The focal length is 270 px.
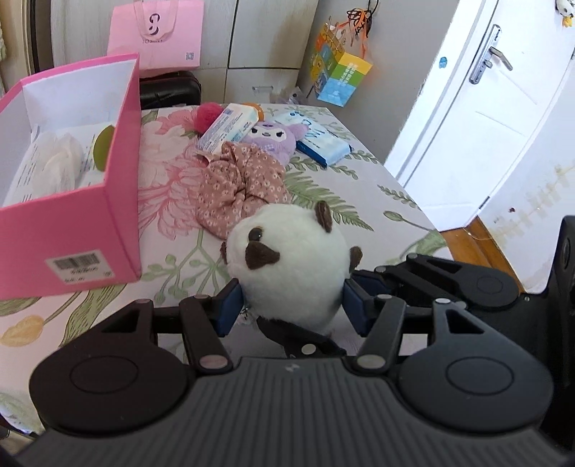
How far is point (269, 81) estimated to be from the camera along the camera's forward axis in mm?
1072

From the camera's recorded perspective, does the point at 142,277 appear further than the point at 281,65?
No

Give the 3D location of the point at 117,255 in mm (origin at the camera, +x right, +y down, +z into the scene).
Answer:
(-121, 24, 159)

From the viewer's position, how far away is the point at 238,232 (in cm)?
15.1

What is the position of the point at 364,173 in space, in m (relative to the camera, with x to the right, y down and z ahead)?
(0.109, -0.070, 0.376)

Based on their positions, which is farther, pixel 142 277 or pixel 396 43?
pixel 396 43

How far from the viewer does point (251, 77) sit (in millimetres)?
1016

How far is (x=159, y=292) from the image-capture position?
0.20 meters

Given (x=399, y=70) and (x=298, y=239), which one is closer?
(x=298, y=239)

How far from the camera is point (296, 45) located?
3.198ft

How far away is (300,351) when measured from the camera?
12.5 cm

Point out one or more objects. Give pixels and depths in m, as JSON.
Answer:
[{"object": "open pink box", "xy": [72, 230], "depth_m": 0.123}, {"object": "flowered bed", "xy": [377, 201], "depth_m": 0.339}, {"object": "purple plush toy", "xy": [273, 133], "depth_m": 0.321}, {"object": "pink floral cloth", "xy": [237, 187], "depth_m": 0.252}]

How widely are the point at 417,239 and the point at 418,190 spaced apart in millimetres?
727

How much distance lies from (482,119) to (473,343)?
0.99 meters

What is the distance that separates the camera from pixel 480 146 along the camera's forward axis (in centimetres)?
83.5

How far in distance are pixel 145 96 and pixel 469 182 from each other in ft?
4.38

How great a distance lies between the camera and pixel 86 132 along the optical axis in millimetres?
294

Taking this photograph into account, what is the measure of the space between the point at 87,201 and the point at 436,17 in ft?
2.58
